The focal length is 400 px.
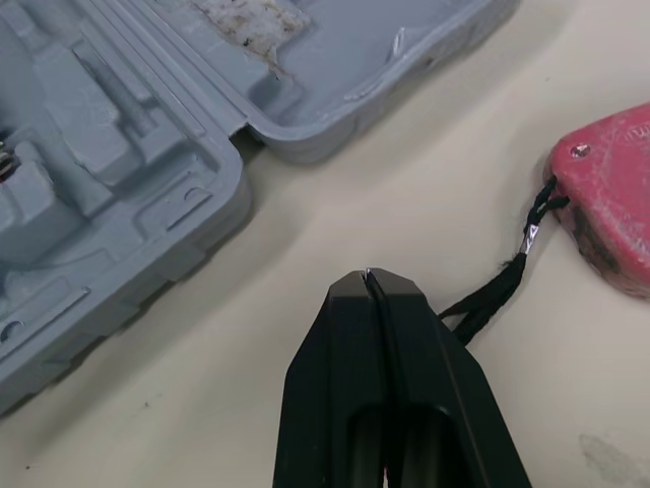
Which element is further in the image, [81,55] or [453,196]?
[81,55]

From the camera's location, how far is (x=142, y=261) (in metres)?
0.11

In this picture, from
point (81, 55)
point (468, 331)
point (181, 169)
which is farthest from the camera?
point (81, 55)

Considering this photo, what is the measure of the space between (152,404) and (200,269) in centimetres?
4.0

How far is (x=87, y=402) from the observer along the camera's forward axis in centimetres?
11.4

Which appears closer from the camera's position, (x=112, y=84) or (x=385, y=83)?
(x=385, y=83)

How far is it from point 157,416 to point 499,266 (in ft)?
0.34

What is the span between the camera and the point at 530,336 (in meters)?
0.11

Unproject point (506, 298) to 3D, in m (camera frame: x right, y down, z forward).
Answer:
(0.049, 0.015, 0.111)

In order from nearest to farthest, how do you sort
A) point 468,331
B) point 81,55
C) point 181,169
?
point 468,331 < point 181,169 < point 81,55

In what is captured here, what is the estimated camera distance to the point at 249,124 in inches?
4.90

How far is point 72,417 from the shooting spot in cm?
11.2

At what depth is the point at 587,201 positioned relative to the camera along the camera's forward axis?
10.5 cm

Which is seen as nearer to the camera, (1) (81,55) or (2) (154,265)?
(2) (154,265)

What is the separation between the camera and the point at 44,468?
109 millimetres

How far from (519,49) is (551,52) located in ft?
0.04

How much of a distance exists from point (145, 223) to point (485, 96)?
0.12 meters

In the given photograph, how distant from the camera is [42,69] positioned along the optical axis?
152 millimetres

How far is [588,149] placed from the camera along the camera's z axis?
0.363ft

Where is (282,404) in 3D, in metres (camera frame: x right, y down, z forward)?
(-0.007, 0.025, 0.062)

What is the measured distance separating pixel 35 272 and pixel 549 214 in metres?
0.16

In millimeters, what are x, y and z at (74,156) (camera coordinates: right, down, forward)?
(-85, -29, 134)

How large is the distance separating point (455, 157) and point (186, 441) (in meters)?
0.12
